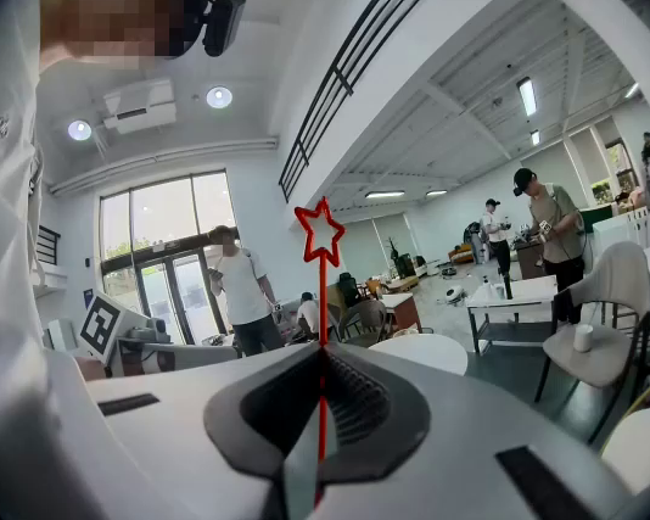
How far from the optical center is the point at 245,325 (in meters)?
1.58

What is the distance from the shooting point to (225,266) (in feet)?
5.32

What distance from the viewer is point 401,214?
6019mm

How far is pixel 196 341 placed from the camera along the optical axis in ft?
11.47

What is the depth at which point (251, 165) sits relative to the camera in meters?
4.43

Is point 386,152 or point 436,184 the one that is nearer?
point 386,152

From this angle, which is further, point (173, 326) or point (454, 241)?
point (454, 241)

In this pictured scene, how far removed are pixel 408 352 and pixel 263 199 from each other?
183.08 inches

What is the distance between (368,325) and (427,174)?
425.3 cm

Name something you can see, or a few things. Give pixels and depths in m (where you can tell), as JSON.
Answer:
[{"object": "small white cup", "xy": [583, 337]}, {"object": "star stick", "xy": [320, 235], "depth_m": 4.923}]

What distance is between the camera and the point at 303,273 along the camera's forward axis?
4.56 meters

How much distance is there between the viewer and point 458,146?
2.82 meters

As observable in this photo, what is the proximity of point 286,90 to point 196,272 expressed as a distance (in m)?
4.41

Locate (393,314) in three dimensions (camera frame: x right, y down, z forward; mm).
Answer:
(838, 675, 2114)

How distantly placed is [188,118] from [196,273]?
139.02 inches

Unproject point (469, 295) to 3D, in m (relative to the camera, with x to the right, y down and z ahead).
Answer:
(2.869, 0.723, 3.058)

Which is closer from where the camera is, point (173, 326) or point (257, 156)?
point (173, 326)

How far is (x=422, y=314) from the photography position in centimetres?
318.5
